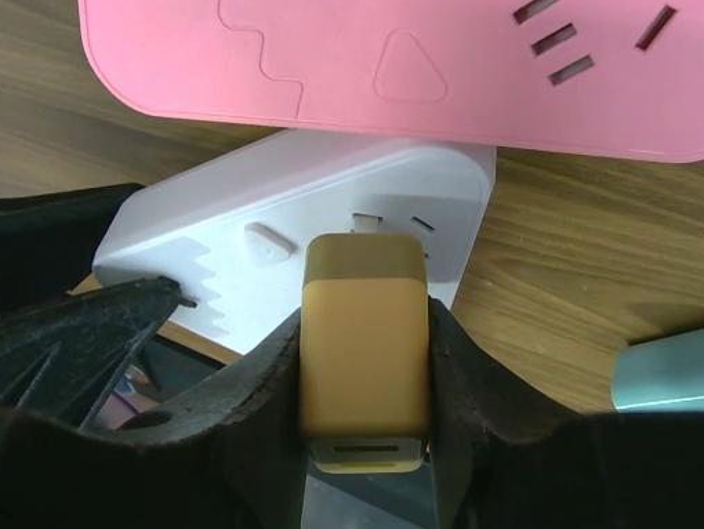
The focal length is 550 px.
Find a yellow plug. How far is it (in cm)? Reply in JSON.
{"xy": [365, 381], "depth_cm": 10.5}
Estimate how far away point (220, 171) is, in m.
0.159
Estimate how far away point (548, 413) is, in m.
0.073
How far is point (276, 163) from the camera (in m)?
0.146
